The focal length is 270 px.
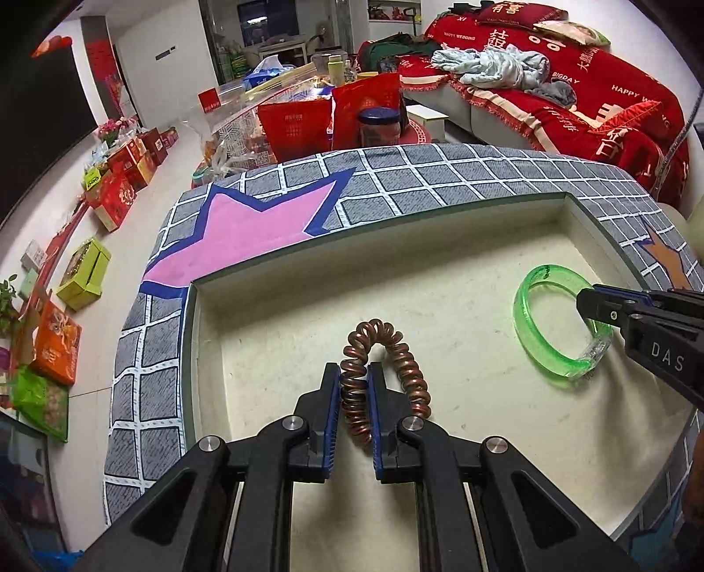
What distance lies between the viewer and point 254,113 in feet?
1.512

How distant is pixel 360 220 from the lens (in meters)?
0.202

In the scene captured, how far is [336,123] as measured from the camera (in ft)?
1.507

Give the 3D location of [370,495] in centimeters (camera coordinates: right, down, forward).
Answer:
(0.7, 8.7, 9.9)

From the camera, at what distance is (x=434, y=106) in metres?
1.359

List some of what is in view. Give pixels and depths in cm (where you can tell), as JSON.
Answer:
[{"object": "copper spiral hair tie", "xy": [409, 370]}, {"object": "cream tray", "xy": [440, 273], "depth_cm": 16.2}, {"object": "pink star", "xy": [247, 229], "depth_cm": 20.8}, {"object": "bangle", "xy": [528, 326]}]

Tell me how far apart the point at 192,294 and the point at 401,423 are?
12.4 cm

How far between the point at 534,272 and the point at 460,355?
0.250 ft

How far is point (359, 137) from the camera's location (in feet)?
1.725

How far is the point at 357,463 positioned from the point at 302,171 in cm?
25.5

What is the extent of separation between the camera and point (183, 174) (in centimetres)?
153.5

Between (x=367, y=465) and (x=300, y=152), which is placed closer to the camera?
(x=367, y=465)

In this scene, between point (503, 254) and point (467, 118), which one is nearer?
point (503, 254)

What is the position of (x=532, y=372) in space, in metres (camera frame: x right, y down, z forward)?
(0.097, 0.039, 0.122)

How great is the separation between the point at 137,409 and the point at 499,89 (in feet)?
5.126

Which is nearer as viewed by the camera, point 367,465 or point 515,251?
point 367,465

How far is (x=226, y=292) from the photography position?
0.461 feet

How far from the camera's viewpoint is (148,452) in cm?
10.9
